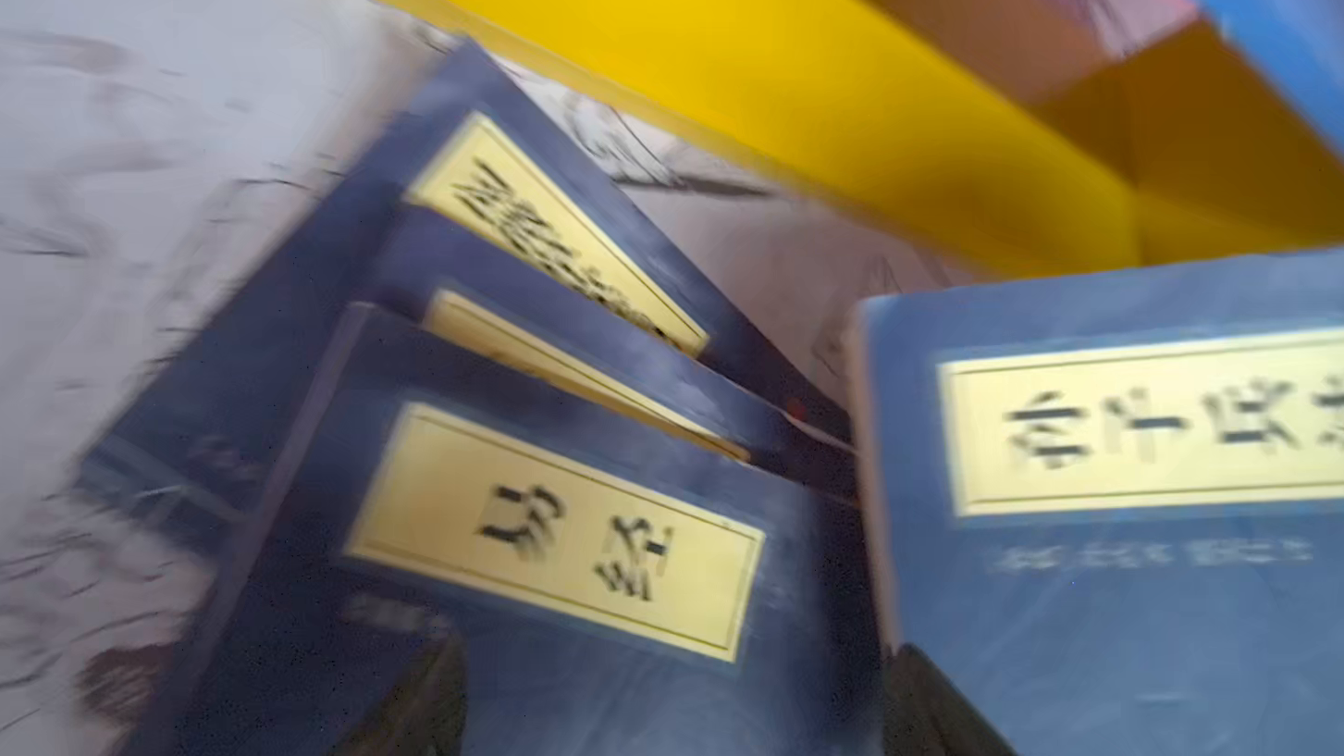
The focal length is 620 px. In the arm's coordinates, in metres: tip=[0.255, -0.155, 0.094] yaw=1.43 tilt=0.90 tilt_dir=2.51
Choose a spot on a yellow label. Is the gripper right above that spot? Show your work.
Yellow label: pixel (1319, 413)
Spot straight below the gripper: (544, 640)
Offset right in the image ≈ 0.128 m
Offset up in the image ≈ 0.042 m
Image right, in the arm's axes = (cos(yaw), sin(yaw)) = (cos(1.43), sin(1.43)) = (0.140, 0.990)
Image up, in the arm's axes = (-sin(yaw), cos(yaw)) = (-0.990, 0.140)
Move = offset right × image right + offset up × image up = 0.128 × (0.140, 0.990) + 0.042 × (-0.990, 0.140) = (-0.024, 0.133) m
Goal = tip + move = (0.255, -0.155) + (-0.024, 0.133) = (0.231, -0.022) m
Distance to move = √((-0.024)² + 0.133²) = 0.135 m
Lined up (within 0.02 m)? 0.135 ≥ 0.02, so no
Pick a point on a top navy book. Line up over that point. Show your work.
Top navy book: pixel (474, 154)
Spot straight below the gripper: (544, 640)
Offset right in the image ≈ -0.021 m
Offset up in the image ≈ 0.113 m
Image right, in the arm's axes = (cos(yaw), sin(yaw)) = (cos(1.43), sin(1.43)) = (0.140, 0.990)
Image up, in the arm's axes = (-sin(yaw), cos(yaw)) = (-0.990, 0.140)
Move = offset right × image right + offset up × image up = -0.021 × (0.140, 0.990) + 0.113 × (-0.990, 0.140) = (-0.115, -0.005) m
Goal = tip + move = (0.255, -0.155) + (-0.115, -0.005) = (0.140, -0.160) m
Distance to move = √((-0.115)² + (-0.005)²) = 0.115 m
Lined up before the move (within 0.02 m)? 0.115 ≥ 0.02, so no
